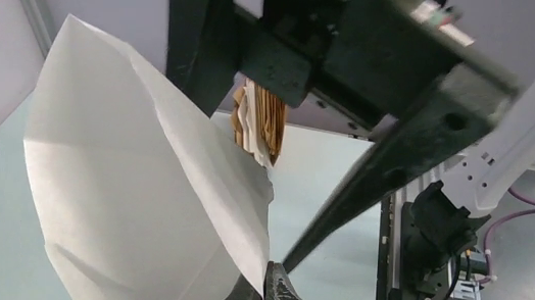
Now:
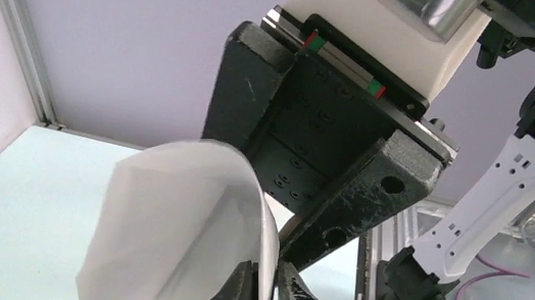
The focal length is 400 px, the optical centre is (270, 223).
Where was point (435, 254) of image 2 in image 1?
[466, 187]
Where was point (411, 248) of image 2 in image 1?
[440, 182]
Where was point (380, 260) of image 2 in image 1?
[405, 202]
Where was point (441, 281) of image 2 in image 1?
[472, 215]
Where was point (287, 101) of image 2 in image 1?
moved
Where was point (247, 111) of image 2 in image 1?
moved
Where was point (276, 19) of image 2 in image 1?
out of view
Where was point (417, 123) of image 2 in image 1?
moved
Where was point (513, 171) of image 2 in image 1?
out of view
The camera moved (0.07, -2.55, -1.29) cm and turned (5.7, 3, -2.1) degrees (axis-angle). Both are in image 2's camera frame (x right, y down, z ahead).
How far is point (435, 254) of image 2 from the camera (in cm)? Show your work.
Match in image 1: (466, 187)
Lens distortion: small
With the camera's turn undone = (466, 187) rotated by (-5.7, -3, 2.1) degrees = (441, 234)
Parallax in y = 234 - 254 = -20 px
Pixels from centre = 234 - 223 = 11 px
Depth = (focal length * move down - pixels from centre * move ahead) / parallax = (400 * (-2.55) - 11 * (-1.29)) / (-20) = (-1020 - (-14.19)) / (-20) = -1005.81 / (-20) = 50.3 cm
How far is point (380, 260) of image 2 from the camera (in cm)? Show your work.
Match in image 1: (405, 202)
Lens distortion: small
With the camera's turn undone = (405, 202) rotated by (-5.7, -3, 2.1) degrees = (382, 246)
Parallax in y = 246 - 260 = -14 px
Pixels from centre = 246 - 223 = 23 px
Depth = (focal length * move down - pixels from centre * move ahead) / parallax = (400 * (-2.55) - 23 * (-1.29)) / (-14) = (-1020 - (-29.67)) / (-14) = -990.33 / (-14) = 70.7 cm
